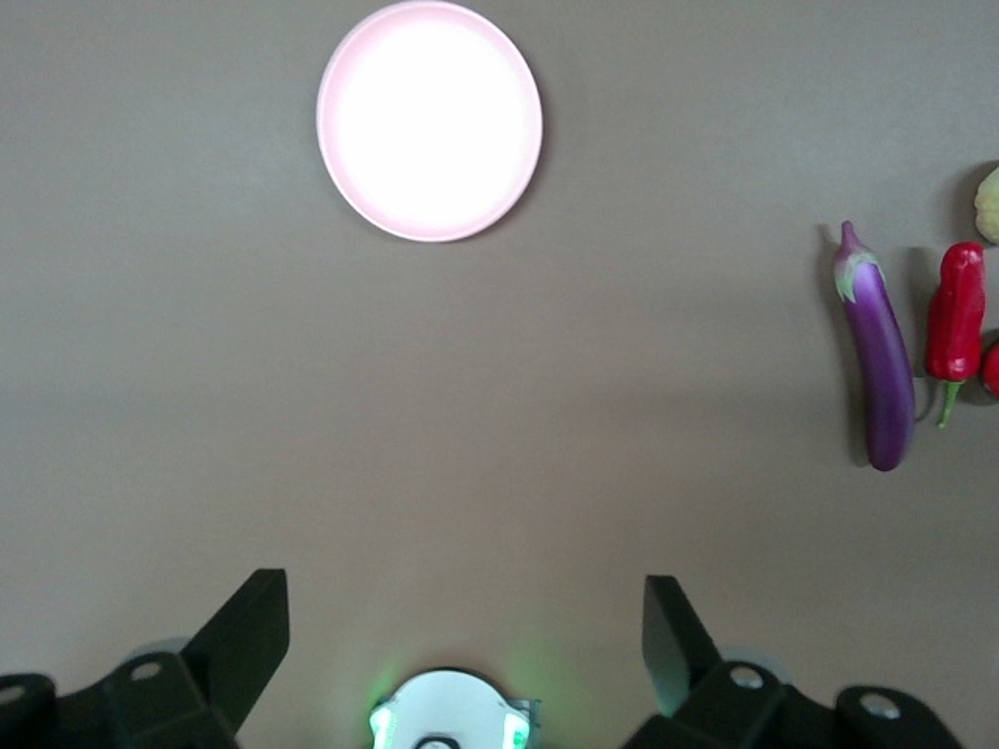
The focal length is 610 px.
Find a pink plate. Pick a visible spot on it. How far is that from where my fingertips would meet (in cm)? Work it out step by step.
Where the fingertips would meet: pixel (466, 609), depth: about 16.4 cm
Pink plate: pixel (430, 120), depth: about 54.4 cm
Forward = object depth - fingertip depth = 54.4 - 16.4 = 38.0 cm
Right of the fingertips: about -5.7 cm
Down from the fingertips: about -29.7 cm
Straight-line distance = sqrt(forward^2 + right^2 + down^2) = sqrt(38.0^2 + (-5.7)^2 + (-29.7)^2) = 48.6 cm
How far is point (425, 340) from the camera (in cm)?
60.8
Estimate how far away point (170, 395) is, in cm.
63.6
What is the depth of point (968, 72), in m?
0.526
